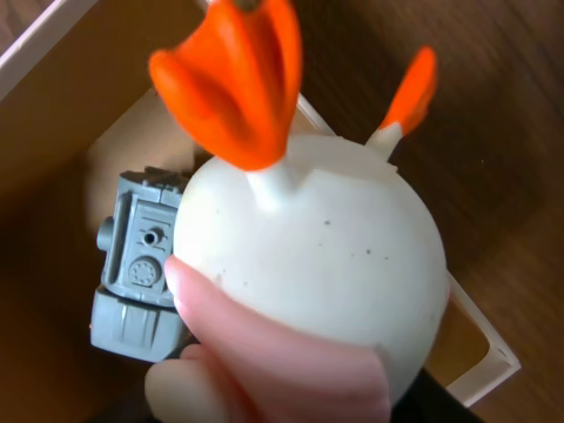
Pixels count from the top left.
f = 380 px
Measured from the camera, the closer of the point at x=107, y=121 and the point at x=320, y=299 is the point at x=320, y=299.
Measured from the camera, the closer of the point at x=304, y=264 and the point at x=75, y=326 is the point at x=304, y=264.
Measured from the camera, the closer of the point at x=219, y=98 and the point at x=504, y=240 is the point at x=219, y=98.
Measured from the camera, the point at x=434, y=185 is 220 millimetres away.
